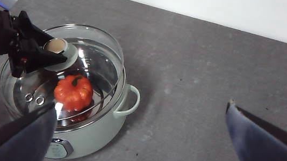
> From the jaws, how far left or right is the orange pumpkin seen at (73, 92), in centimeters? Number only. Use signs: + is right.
-14.1
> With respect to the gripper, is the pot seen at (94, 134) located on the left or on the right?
left
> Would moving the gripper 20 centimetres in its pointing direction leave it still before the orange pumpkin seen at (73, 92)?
yes
